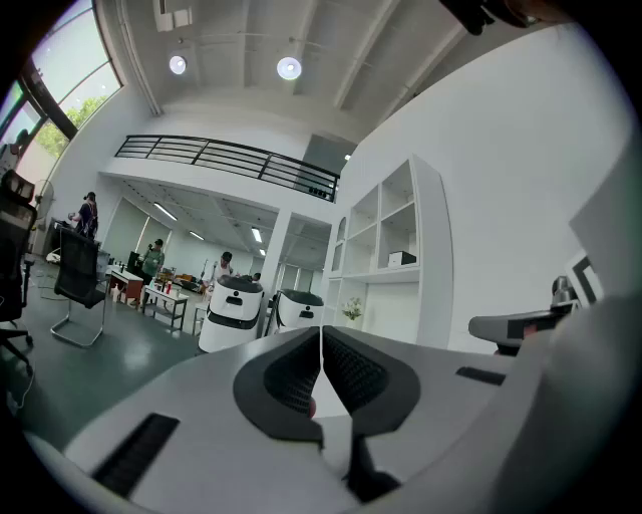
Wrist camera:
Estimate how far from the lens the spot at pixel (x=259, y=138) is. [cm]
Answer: It's 293.9 cm away.
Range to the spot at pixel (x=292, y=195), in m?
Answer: Approximately 2.596 m.
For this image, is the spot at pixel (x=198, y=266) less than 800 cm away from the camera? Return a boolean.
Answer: true
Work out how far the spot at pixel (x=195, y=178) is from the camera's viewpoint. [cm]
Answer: Roughly 210.2 cm.
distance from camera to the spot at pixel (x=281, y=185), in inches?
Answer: Around 104.9 in.
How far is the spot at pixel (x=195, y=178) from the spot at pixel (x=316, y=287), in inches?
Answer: 212.8 in or so.
